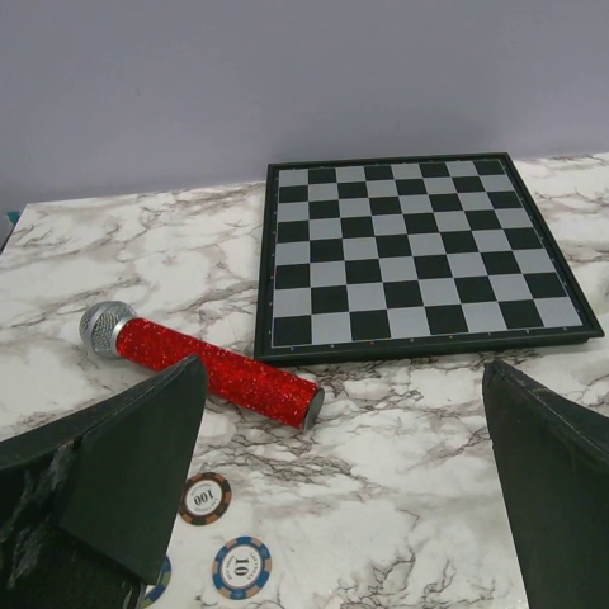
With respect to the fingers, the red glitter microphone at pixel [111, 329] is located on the left.
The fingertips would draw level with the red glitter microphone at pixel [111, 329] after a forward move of 0.181 m.
